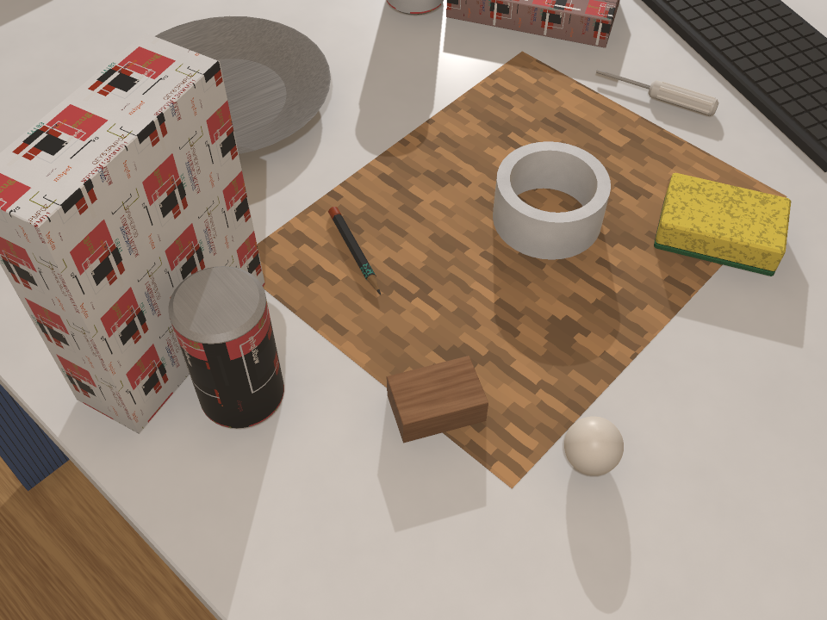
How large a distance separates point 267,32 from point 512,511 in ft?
1.91

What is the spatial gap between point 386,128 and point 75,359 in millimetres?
398

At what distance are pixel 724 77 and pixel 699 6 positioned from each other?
0.10m

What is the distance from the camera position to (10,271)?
22.51 inches

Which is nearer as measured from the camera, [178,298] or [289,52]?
[178,298]

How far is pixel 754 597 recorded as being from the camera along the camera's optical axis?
613mm

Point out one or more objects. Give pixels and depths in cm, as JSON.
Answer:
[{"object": "ball", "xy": [593, 445], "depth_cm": 63.7}, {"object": "sponge", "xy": [724, 224], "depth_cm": 77.4}]

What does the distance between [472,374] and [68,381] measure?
12.03 inches

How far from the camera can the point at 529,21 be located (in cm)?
97.5

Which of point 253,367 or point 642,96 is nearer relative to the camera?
point 253,367

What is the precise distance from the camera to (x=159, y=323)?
2.131ft

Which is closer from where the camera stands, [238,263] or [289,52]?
[238,263]

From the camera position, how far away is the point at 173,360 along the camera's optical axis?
68.8 cm

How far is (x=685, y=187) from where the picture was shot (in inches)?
31.53

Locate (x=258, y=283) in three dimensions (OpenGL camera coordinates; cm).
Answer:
(-10.7, 1.8, -62.2)

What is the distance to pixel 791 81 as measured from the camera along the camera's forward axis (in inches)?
36.01

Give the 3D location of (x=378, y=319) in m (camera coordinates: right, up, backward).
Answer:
(-0.029, -0.008, -0.753)

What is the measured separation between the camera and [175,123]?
572 mm
